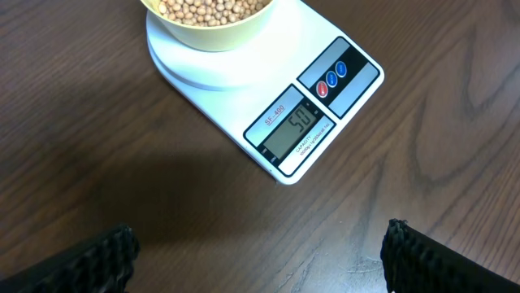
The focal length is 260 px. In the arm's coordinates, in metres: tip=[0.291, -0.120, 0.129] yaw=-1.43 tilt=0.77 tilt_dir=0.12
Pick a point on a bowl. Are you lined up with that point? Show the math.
Bowl: at (212, 39)
Going straight down, the gripper lands at: (256, 235)
Error right in the picture ≈ -0.038 m
Error up in the picture ≈ 0.149 m
Picture right, in the arm's axes = (cos(yaw), sin(yaw)) = (cos(-1.43), sin(-1.43)) = (0.140, -0.990)
Picture up, in the arm's axes = (-sin(yaw), cos(yaw)) = (0.990, 0.140)
Move = error right × picture right + error up × picture up = -0.038 × (0.140, -0.990) + 0.149 × (0.990, 0.140) = (0.142, 0.058) m
Goal = tip + move = (0.291, -0.120) + (0.142, 0.058) = (0.433, -0.062) m
Distance to move = √(0.142² + 0.058²) = 0.153 m
Lined up (within 0.02 m)? 0.153 ≥ 0.02, so no
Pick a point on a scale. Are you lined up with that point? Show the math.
Scale: at (280, 89)
Going straight down, the gripper lands at: (256, 235)
Error right in the picture ≈ 0.019 m
Error up in the picture ≈ 0.126 m
Picture right, in the arm's axes = (cos(yaw), sin(yaw)) = (cos(-1.43), sin(-1.43)) = (0.140, -0.990)
Picture up, in the arm's axes = (-sin(yaw), cos(yaw)) = (0.990, 0.140)
Move = error right × picture right + error up × picture up = 0.019 × (0.140, -0.990) + 0.126 × (0.990, 0.140) = (0.127, -0.001) m
Goal = tip + move = (0.291, -0.120) + (0.127, -0.001) = (0.418, -0.121) m
Distance to move = √(0.127² + (-0.001)²) = 0.127 m
Lined up (within 0.02 m)? 0.127 ≥ 0.02, so no
